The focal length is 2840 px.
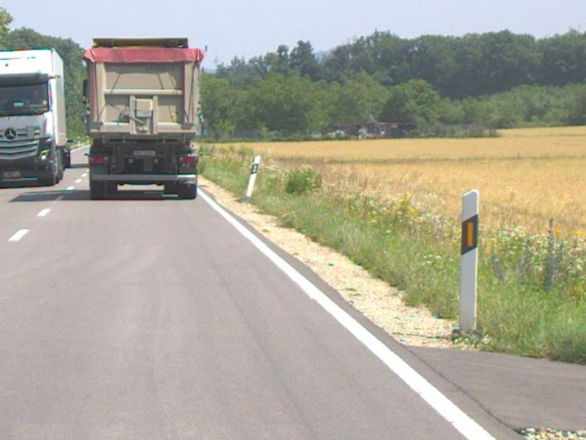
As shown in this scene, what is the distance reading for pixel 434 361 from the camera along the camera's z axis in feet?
61.2

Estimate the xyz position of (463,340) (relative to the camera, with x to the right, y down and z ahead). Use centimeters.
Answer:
(126, 88, 2112)

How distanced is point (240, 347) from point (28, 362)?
1.96 metres

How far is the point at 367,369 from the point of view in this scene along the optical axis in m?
18.2

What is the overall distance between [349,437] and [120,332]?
7.21 m

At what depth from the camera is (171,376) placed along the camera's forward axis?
1764 cm

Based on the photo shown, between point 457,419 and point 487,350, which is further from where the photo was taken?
point 487,350

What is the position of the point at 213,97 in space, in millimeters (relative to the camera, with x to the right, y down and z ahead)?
(-1736, -2672, 62339)

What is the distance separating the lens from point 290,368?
18312 millimetres

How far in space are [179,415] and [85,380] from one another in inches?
87.7

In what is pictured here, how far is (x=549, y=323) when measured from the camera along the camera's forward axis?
2108cm

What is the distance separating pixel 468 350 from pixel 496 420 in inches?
189

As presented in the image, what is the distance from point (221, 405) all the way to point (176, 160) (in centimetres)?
4744

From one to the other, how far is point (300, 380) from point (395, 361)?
158 cm

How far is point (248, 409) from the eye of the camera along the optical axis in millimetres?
15489

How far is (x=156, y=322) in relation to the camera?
2224 centimetres

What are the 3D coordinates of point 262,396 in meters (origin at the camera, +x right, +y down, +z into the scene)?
(-0.18, 1.02, 16.53)

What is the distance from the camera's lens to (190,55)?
62.8 m

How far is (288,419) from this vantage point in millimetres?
15056
